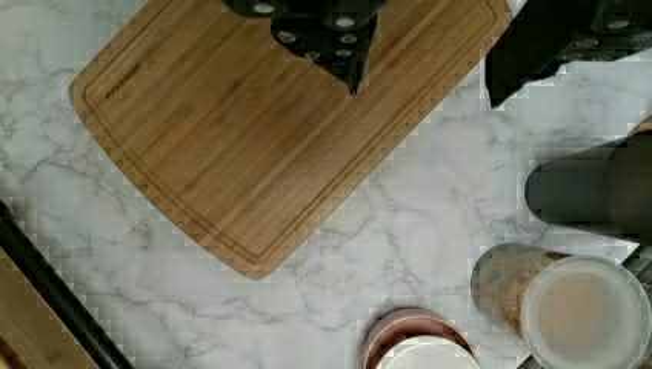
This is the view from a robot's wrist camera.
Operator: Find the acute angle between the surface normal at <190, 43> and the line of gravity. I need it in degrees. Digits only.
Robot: 3
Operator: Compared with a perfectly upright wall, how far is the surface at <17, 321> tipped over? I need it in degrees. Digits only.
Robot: 0
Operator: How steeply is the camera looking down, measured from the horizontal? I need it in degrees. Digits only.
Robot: 89
